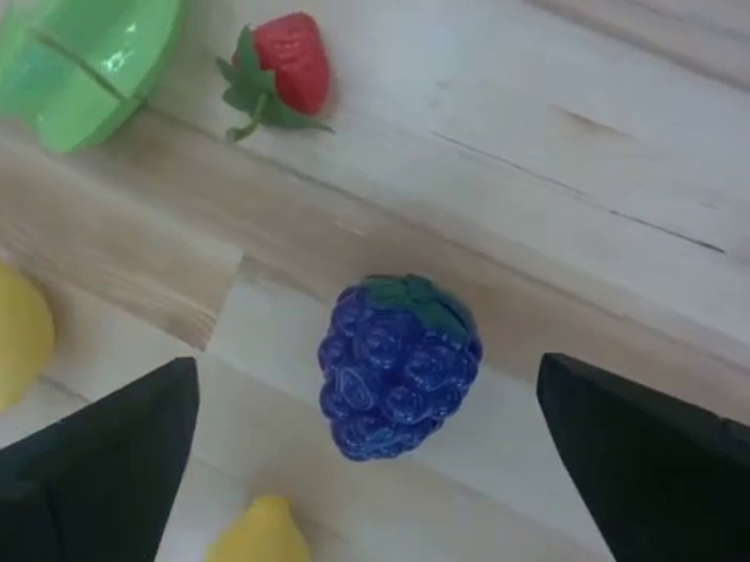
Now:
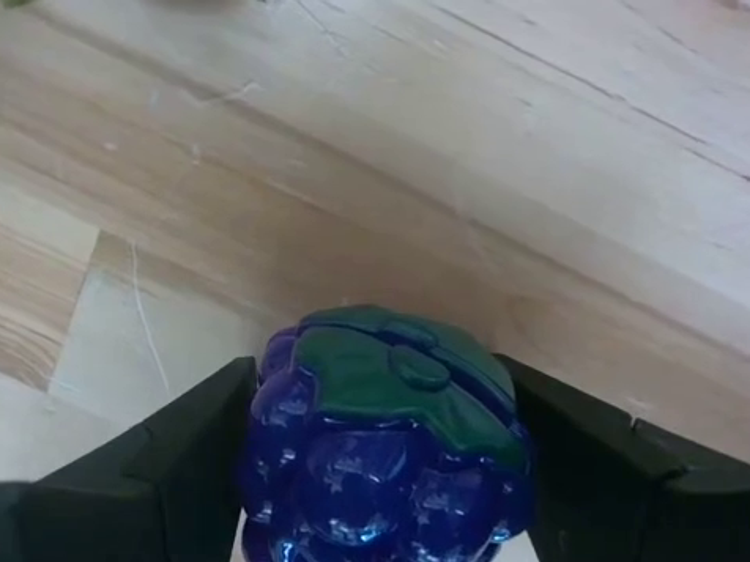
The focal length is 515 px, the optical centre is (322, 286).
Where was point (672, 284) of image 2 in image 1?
[578, 276]
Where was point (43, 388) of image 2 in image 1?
[203, 349]
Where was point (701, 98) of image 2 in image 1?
[576, 168]
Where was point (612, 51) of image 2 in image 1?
[521, 146]
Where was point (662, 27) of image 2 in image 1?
[547, 133]
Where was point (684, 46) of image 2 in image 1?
[561, 142]
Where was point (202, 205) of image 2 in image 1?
[300, 237]
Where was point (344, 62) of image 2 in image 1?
[376, 159]
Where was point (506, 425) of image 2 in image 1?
on the gripper
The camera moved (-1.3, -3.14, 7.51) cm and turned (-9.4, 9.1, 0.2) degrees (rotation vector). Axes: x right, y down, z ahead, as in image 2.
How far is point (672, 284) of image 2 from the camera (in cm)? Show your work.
Same point in image 1: (578, 276)
Lens distortion: small
Corrected for the turn = (578, 276) rotated by (9.4, -9.1, -0.2) degrees = (486, 193)
Disparity in x = 486 - 672 = -186 px
Pixels from centre = 486 - 322 = 164 px
Depth = (focal length × move right - pixels from centre × move ahead) / disparity = (515 × (-1.3) - 164 × 7.51) / (-186) = (-669.5 - 1231.64) / (-186) = -1901.14 / (-186) = 10.2 cm
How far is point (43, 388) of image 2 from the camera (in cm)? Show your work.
Same point in image 1: (203, 349)
Lens distortion: small
Corrected for the turn = (203, 349) rotated by (9.4, -9.1, -0.2) degrees = (114, 266)
Disparity in y = 266 - 388 = -122 px
Pixels from centre = 266 - 286 = -20 px
Depth = (focal length × move down - pixels from centre × move ahead) / disparity = (515 × (-3.14) - (-20) × 7.51) / (-122) = (-1617.1 - (-150.2)) / (-122) = -1466.9 / (-122) = 12.0 cm
